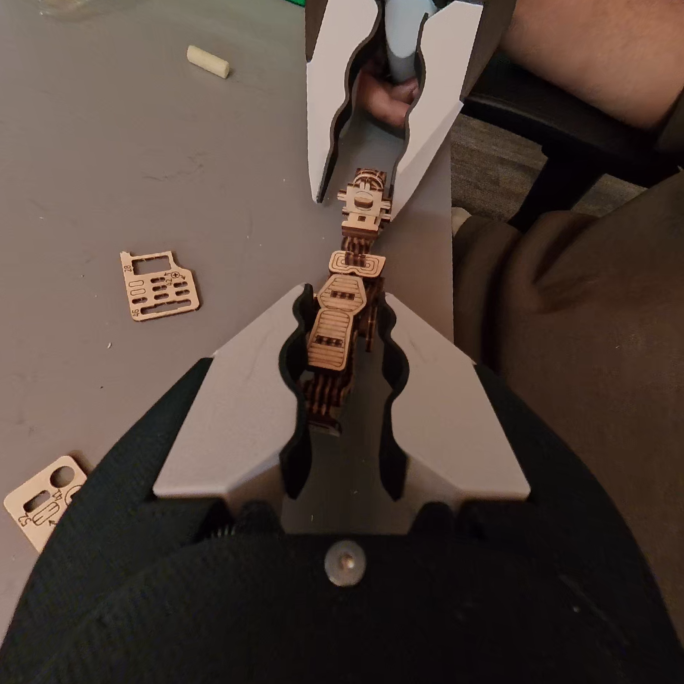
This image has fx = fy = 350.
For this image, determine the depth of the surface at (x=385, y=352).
11.4cm.
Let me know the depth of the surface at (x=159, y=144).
19.7cm.
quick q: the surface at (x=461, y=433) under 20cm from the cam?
Yes.
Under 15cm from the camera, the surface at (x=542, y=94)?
No.
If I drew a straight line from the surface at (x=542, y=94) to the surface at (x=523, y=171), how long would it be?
144.6cm.
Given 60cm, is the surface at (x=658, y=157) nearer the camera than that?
Yes.
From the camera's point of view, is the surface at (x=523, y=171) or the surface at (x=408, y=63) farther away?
The surface at (x=523, y=171).
